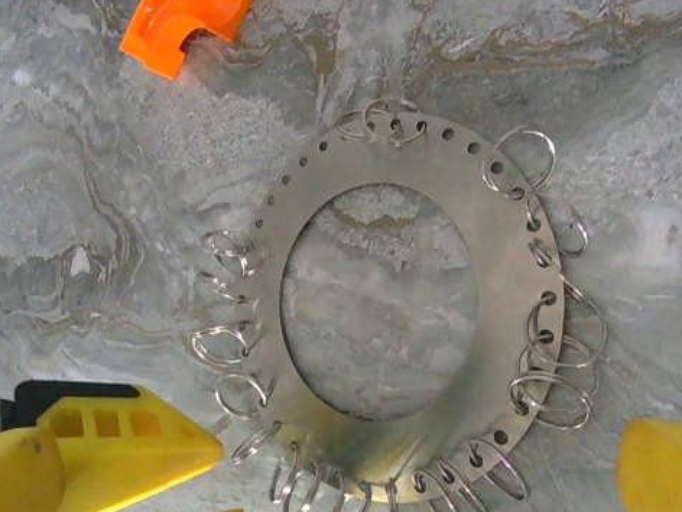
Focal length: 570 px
Comparing how far the point at (132, 366) and the point at (581, 440) are from the camera, the farther is the point at (132, 366).
Of the point at (203, 142) and the point at (399, 120), the one in front from the camera's view is the point at (399, 120).
The distance from the camera to the point at (272, 297) is 237 mm.
The distance from the camera to the point at (282, 511) is 225 mm.
